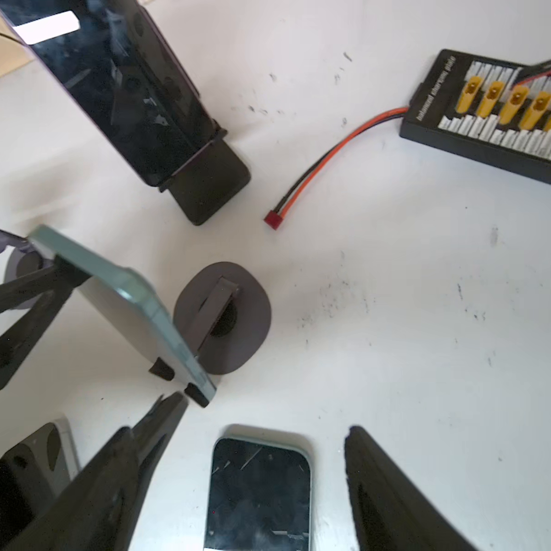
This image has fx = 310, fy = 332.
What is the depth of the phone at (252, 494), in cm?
21.5
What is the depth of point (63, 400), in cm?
28.2
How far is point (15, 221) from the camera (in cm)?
36.9
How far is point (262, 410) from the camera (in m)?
0.228
